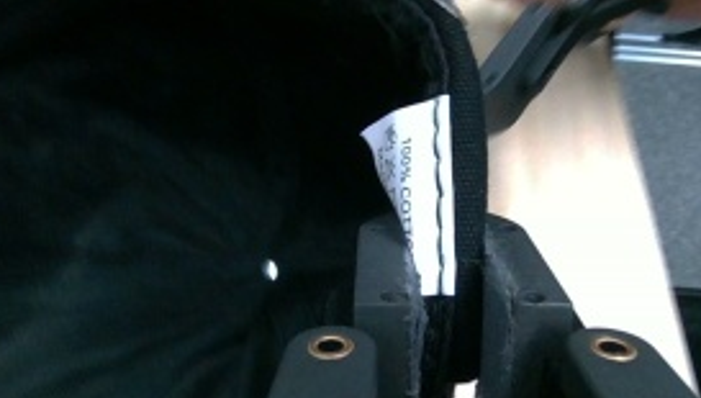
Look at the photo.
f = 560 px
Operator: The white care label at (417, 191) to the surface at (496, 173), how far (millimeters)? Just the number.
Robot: 173
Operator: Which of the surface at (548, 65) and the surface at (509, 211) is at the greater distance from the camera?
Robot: surface at (509, 211)
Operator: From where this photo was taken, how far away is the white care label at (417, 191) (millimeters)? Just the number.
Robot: 91
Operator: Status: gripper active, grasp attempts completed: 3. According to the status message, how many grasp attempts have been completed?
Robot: 3 grasp attempts
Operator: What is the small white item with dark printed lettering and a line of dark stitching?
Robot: It is a fabric label.
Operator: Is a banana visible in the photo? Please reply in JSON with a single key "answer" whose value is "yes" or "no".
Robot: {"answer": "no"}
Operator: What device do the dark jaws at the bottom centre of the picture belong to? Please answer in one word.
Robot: Gripper
